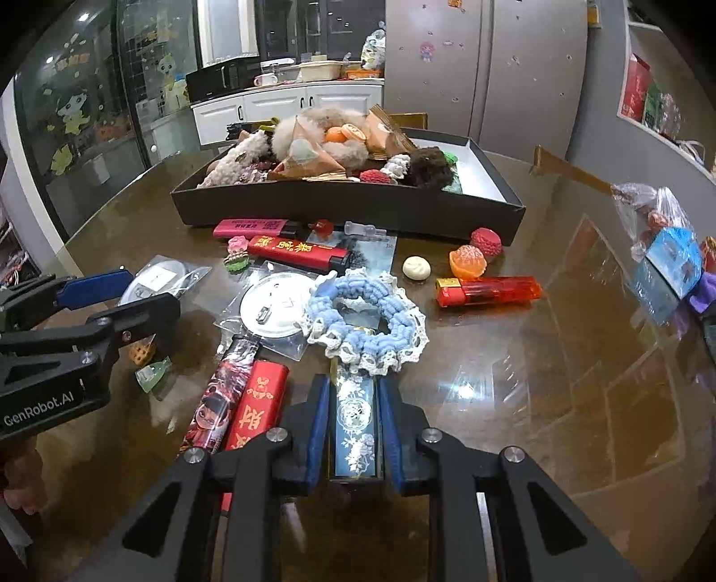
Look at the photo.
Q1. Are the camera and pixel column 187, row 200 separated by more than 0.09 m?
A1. Yes.

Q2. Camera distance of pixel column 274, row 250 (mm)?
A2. It's about 187 mm away.

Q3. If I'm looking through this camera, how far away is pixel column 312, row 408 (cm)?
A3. Its depth is about 8.9 cm.

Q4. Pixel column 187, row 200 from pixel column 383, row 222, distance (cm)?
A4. 18.2 cm

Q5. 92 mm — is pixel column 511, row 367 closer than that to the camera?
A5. No.

